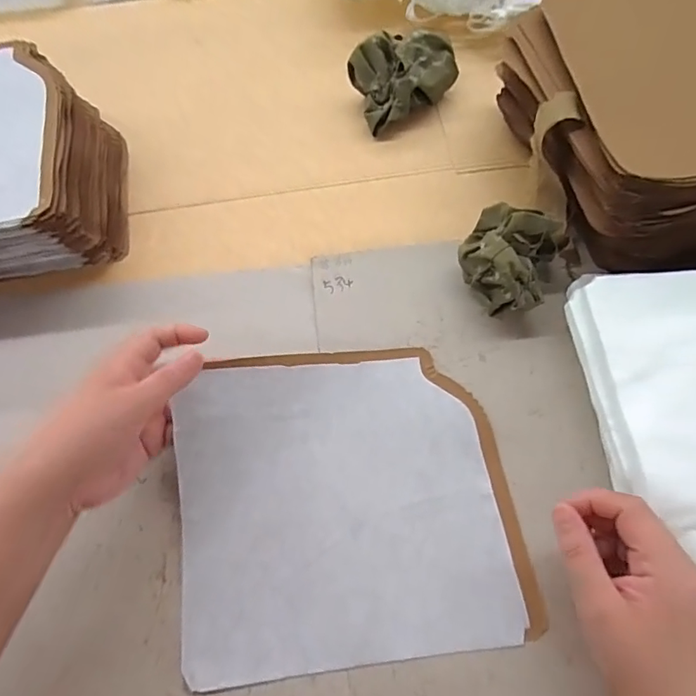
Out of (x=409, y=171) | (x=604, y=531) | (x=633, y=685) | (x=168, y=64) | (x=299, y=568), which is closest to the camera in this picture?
(x=633, y=685)

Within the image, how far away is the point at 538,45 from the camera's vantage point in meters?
0.430

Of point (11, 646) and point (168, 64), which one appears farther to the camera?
point (168, 64)

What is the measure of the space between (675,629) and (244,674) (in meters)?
0.253

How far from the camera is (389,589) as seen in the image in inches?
13.28

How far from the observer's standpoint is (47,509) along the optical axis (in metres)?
0.300

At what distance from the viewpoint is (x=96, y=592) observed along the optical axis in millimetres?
346

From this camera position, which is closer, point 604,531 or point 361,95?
point 604,531

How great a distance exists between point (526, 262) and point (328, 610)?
29.5cm

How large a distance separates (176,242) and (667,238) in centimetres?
42.1

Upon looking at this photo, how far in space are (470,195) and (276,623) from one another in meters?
0.402

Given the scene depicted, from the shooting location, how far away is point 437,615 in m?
0.330

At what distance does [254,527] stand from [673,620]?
25.7cm

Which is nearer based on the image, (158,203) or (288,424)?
(288,424)

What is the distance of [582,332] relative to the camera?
0.376 metres

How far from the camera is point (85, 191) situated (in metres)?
0.449

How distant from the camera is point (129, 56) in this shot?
2.025ft

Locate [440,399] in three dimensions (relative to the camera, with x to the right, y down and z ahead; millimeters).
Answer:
(73, 41, 396)

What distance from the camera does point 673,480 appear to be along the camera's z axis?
0.311 metres

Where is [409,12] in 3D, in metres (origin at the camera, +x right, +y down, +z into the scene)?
(0.071, -0.386, 0.576)

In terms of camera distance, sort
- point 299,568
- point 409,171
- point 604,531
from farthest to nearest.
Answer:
point 409,171, point 299,568, point 604,531

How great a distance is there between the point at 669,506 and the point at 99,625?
379 mm

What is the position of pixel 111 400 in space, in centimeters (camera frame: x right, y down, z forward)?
(-15.2, 3.4, 32.3)
